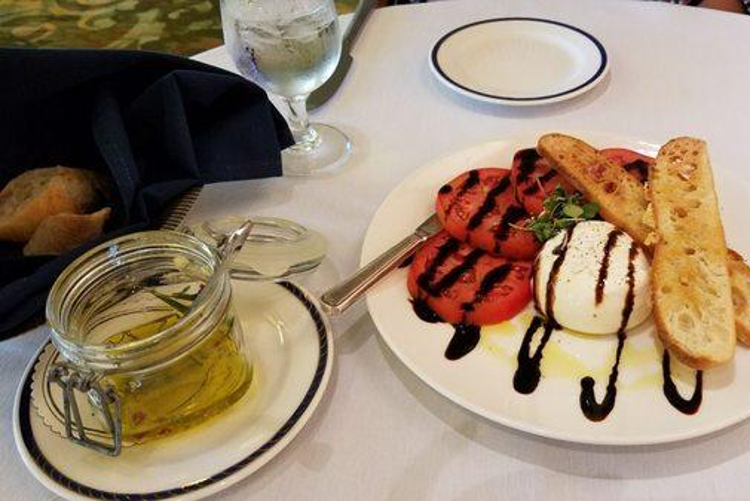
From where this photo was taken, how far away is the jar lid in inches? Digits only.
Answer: 22.0
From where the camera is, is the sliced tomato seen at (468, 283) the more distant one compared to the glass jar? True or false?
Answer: true
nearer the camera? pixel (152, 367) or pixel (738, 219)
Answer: pixel (152, 367)
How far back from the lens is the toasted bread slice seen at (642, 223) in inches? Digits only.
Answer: 23.6
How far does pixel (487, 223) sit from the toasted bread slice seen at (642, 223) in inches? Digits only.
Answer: 3.9
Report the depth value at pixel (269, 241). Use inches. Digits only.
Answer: 22.3
